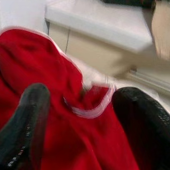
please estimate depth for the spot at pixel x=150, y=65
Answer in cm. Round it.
40 centimetres.

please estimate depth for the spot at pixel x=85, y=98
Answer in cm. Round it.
21 centimetres.

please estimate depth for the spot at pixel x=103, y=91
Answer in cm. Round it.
22 centimetres.

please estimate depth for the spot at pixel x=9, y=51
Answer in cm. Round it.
17 centimetres.

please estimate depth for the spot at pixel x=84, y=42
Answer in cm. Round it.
44 centimetres.

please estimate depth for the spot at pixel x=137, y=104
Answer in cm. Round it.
8 centimetres.

